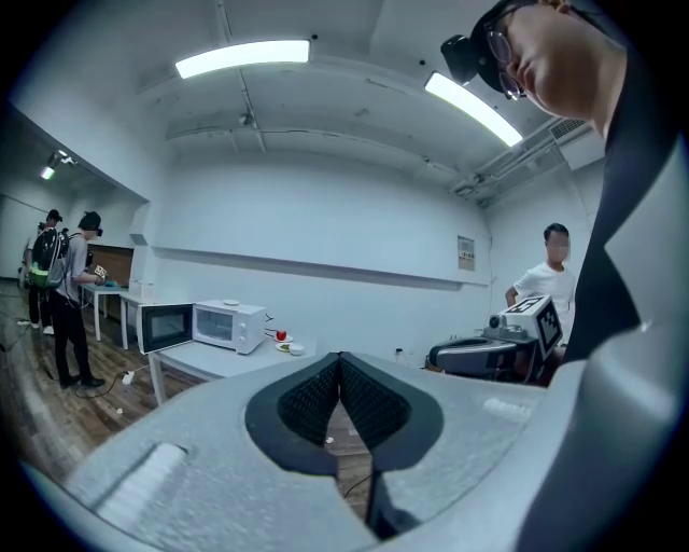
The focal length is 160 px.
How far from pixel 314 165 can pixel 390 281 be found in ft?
6.568

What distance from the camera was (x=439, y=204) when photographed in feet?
7.804

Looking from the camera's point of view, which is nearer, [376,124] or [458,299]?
[376,124]

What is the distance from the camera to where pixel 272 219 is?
1.949 meters

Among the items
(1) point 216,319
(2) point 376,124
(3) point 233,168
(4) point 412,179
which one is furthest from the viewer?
(4) point 412,179

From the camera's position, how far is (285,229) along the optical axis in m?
1.962

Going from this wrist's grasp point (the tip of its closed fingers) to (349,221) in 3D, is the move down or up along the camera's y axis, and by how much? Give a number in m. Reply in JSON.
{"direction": "up", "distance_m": 0.743}

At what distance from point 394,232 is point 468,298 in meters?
1.812

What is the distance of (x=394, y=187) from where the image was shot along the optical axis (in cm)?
225.4

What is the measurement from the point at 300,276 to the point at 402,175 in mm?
2229

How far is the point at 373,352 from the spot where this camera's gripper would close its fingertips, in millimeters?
2313

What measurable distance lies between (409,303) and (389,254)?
2.568ft

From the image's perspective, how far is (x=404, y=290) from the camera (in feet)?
7.396

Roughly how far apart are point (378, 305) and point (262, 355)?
1.641 m

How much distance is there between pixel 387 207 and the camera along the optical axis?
219.9 centimetres

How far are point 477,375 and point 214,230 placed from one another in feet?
8.564

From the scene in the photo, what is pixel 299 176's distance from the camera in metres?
2.045

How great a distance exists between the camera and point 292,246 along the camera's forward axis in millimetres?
1955

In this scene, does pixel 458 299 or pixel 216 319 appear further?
pixel 458 299

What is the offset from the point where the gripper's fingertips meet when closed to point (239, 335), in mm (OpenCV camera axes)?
(-601, 310, 715)

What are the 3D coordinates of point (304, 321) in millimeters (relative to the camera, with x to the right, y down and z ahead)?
(-482, 626, 2035)

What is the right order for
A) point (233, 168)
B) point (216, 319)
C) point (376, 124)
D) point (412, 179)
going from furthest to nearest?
1. point (412, 179)
2. point (233, 168)
3. point (376, 124)
4. point (216, 319)

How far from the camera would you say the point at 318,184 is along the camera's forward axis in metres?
2.071

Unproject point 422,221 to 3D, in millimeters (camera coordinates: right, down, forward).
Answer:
(1245, -799, 2281)

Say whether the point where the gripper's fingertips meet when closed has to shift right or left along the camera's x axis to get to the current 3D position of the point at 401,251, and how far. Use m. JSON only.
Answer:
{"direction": "right", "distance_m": 0.821}

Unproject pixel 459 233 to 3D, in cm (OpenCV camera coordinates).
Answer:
(202.3, -69.1, 239.7)

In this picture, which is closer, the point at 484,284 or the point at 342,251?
the point at 342,251
